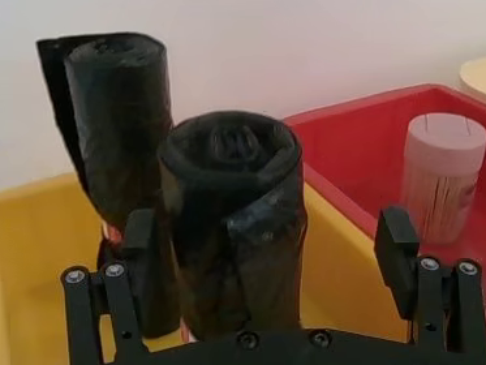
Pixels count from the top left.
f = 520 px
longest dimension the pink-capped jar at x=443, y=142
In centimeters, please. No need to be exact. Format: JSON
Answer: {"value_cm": 10}
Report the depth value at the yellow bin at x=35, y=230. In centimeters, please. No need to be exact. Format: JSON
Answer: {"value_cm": 33}
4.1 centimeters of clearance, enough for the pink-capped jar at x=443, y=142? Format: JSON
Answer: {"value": false}
